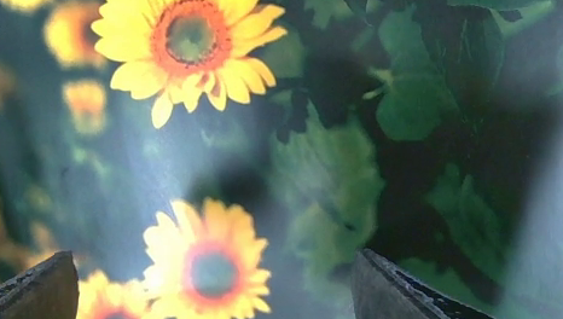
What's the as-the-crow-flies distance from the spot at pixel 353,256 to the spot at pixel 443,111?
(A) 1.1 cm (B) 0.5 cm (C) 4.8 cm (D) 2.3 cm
C
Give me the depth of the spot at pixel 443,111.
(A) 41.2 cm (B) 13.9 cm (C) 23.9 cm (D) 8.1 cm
B
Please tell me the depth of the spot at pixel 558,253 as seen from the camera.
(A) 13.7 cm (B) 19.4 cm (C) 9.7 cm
A
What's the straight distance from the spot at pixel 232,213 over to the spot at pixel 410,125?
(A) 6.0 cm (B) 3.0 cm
A
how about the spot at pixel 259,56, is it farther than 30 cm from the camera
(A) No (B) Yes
A
